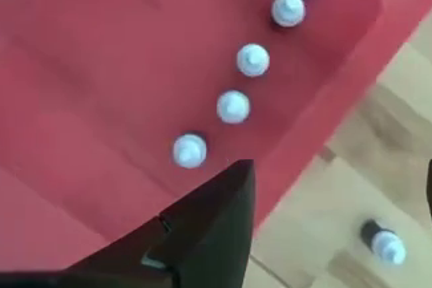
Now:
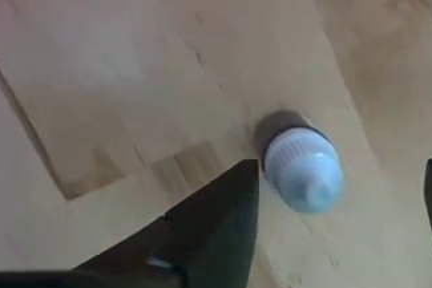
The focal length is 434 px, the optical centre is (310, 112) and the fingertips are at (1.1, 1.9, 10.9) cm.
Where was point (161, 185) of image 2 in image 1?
[332, 275]
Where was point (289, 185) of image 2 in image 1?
[386, 255]
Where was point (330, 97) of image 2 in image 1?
[388, 211]
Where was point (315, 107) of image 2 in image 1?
[384, 217]
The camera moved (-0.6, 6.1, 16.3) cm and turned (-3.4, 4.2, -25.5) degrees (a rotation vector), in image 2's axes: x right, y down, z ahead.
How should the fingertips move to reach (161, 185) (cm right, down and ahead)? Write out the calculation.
Match in image 1: (332, 275)
Lens distortion: small
Corrected for the turn = (332, 275) rotated by (3.4, -4.2, 25.5) degrees = (235, 235)
Disparity in x = 235 - 161 = 74 px
Pixels from centre = 235 - 310 = -75 px
Depth = (focal length × move right - pixels from centre × move ahead) / disparity = (434 × (-0.6) - (-75) × 16.3) / 74 = (-260.4 - (-1222.5)) / 74 = 962.1 / 74 = 13.0 cm
Right of the camera = (x - centre x) × depth / focal length = (161 - 310) × 13.0 / 434 = -4.5 cm
Down from the camera = (y - centre y) × depth / focal length = (185 - 112) × 13.0 / 434 = 2.2 cm
From the fingertips = (right, down, depth) - fingertips = (-4.5, 2.2, 13.0) - (1.1, 1.9, 10.9) = (-5.6, 0.3, 2.1) cm
If I closed now, would that point be between the fingertips? no
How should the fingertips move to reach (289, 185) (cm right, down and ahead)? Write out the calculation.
Match in image 1: (386, 255)
Lens distortion: small
Corrected for the turn = (386, 255) rotated by (3.4, -4.2, 25.5) degrees = (292, 238)
Disparity in y = 238 - 185 = 53 px
Pixels from centre = 238 - 112 = 126 px
Depth = (focal length × move down - pixels from centre × move ahead) / disparity = (434 × 6.1 - 126 × 16.3) / 53 = (2647.4 - 2053.8) / 53 = 593.6 / 53 = 11.2 cm
Right of the camera = (x - centre x) × depth / focal length = (289 - 310) × 11.2 / 434 = -0.5 cm
Down from the camera = (y - centre y) × depth / focal length = (185 - 112) × 11.2 / 434 = 1.9 cm
From the fingertips = (right, down, depth) - fingertips = (-0.5, 1.9, 11.2) - (1.1, 1.9, 10.9) = (-1.6, 0.0, 0.3) cm
If I closed now, would that point be between the fingertips? yes
